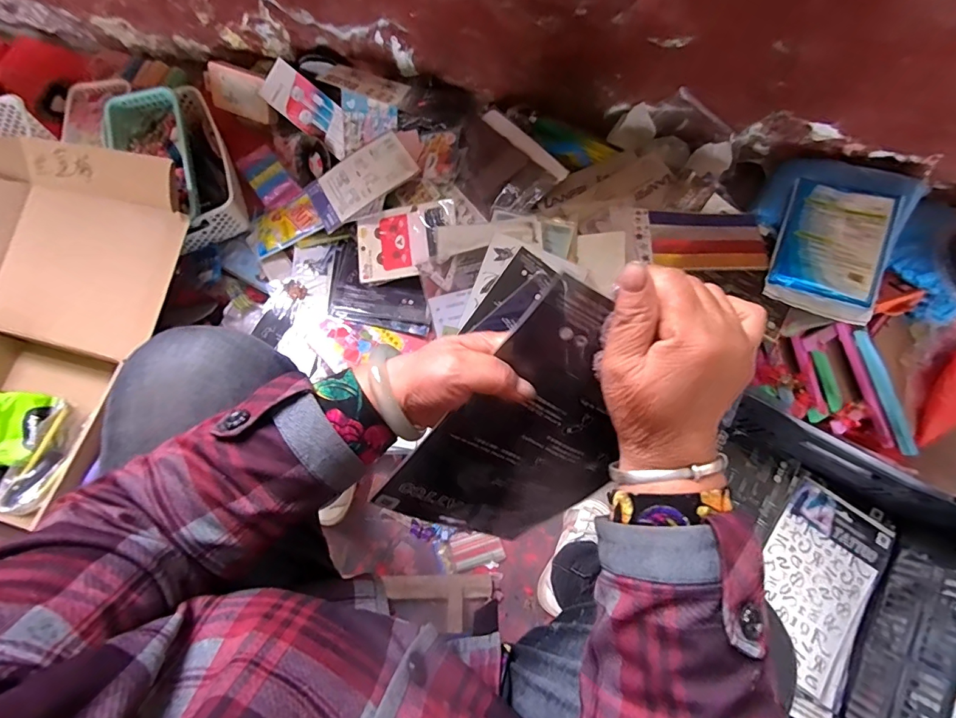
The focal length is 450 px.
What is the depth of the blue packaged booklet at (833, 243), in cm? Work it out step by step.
Edges: (856, 188), (819, 316)
Real size ≈ 20.6 cm
Size in pixels = √((856 − 819)² + (316 − 188)²) = 133 px
Distance from the camera = focal length × real size ÷ size in pixels = 450 × 20.6 ÷ 133 = 69.7 cm
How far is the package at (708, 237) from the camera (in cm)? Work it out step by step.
Edges: (650, 240), (766, 244)
Real size ≈ 18.4 cm
Size in pixels = √((766 − 650)² + (244 − 240)²) = 116 px
Distance from the camera = focal length × real size ÷ size in pixels = 450 × 18.4 ÷ 116 = 71.4 cm
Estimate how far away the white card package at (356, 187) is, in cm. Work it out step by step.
Edges: (316, 211), (418, 139)
Real size ≈ 22.5 cm
Size in pixels = √((418 − 316)² + (211 − 139)²) = 125 px
Distance from the camera = focal length × real size ÷ size in pixels = 450 × 22.5 ÷ 125 = 81.0 cm
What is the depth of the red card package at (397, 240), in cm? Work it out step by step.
Edges: (391, 210), (391, 280)
Real size ≈ 12.1 cm
Size in pixels = 280 − 210 = 70 px
Distance from the camera = focal length × real size ÷ size in pixels = 450 × 12.1 ÷ 70 = 77.8 cm
